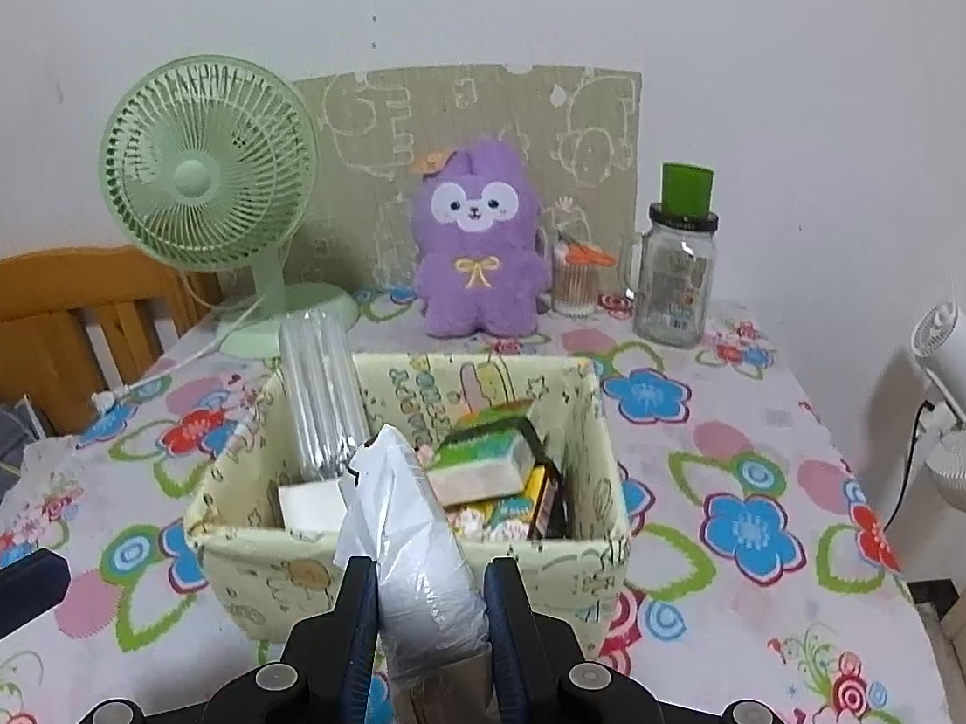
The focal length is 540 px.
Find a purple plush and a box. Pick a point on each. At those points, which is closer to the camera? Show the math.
Purple plush: pixel (479, 275), depth ≈ 51.6 cm
Box: pixel (271, 579), depth ≈ 23.0 cm
Comparison: 23.0 < 51.6
Closer: box
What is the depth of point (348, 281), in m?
0.686
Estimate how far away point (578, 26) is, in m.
0.446
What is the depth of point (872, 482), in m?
0.718
